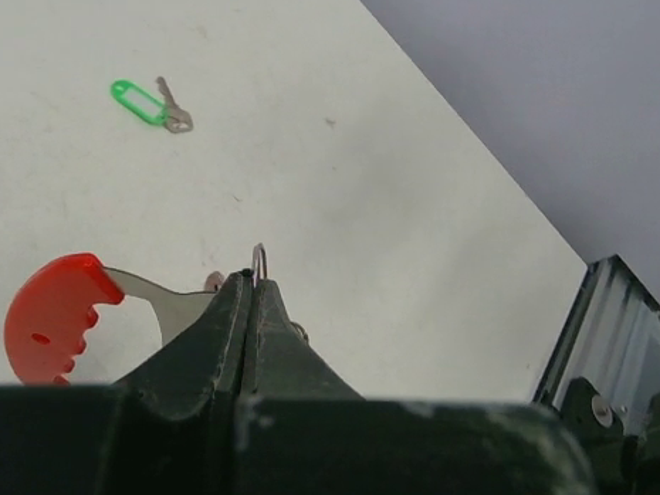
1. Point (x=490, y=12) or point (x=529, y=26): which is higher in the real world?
Point (x=529, y=26) is higher.
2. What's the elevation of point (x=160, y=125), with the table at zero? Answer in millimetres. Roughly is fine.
Its height is 0mm.
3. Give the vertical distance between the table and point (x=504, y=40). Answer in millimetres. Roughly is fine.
Its height is 75mm.
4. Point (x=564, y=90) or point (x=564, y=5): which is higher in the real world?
Point (x=564, y=5) is higher.
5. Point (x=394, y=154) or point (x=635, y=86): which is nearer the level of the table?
Point (x=394, y=154) is lower.
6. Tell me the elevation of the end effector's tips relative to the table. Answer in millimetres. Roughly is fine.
The tips are 223mm up.
